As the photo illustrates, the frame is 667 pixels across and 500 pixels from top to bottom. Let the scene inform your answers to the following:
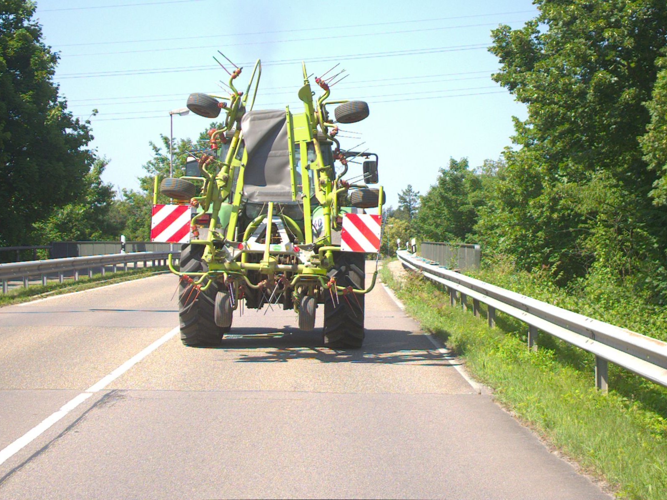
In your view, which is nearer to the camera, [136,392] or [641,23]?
[136,392]

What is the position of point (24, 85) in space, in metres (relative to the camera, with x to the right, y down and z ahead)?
(-10.16, -5.39, 46.85)

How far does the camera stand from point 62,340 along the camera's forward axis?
18.7 m

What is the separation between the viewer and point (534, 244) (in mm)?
36505

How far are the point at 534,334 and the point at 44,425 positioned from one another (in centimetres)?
883

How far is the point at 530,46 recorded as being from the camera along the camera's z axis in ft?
93.0

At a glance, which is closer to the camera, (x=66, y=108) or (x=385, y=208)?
(x=385, y=208)

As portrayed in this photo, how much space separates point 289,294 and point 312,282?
13.5 inches

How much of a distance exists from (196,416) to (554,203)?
25571 mm

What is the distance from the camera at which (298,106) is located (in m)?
15.3

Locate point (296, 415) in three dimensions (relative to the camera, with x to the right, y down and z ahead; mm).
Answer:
(-303, 1334, 11577)

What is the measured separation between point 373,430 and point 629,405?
2.16 metres

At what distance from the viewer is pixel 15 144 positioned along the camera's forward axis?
45961 millimetres

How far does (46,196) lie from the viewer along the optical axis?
53.6m

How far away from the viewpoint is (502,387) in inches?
541

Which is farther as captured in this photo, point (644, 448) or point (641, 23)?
point (641, 23)

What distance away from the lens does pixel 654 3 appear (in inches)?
971

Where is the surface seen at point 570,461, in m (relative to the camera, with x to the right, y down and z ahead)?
(1.57, 1.39, 9.52)

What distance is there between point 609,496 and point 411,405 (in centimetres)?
419

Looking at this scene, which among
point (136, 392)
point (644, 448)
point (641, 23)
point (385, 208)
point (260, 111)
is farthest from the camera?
point (641, 23)

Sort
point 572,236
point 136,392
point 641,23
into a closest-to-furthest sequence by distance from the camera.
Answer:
point 136,392 < point 641,23 < point 572,236

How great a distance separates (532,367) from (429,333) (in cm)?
612

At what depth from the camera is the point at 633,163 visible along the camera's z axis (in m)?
30.2
